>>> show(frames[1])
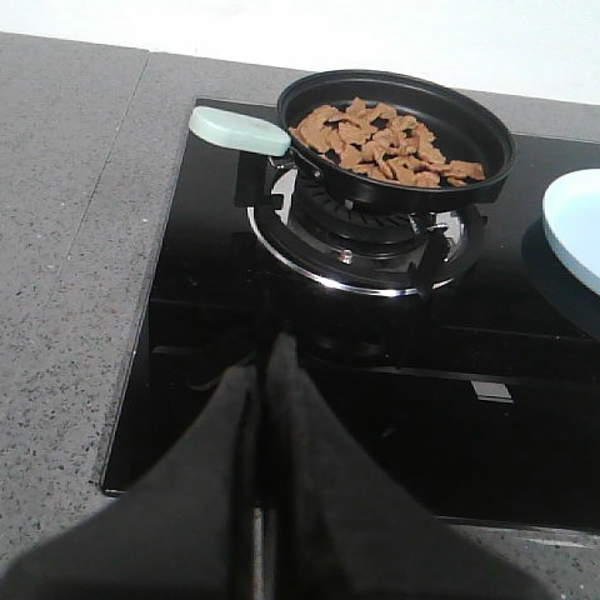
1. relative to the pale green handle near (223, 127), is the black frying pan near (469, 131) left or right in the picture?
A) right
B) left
A)
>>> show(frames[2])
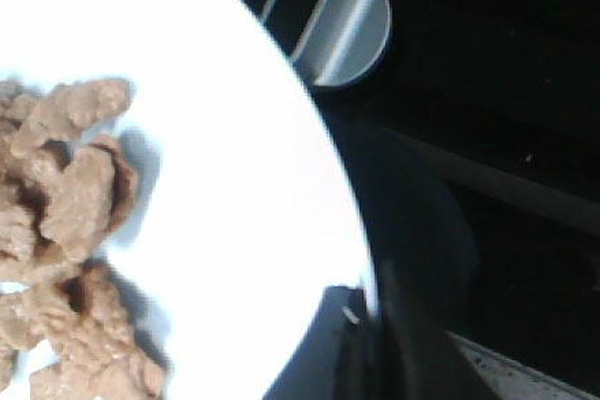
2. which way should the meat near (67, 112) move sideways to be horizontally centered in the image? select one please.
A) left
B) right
B)
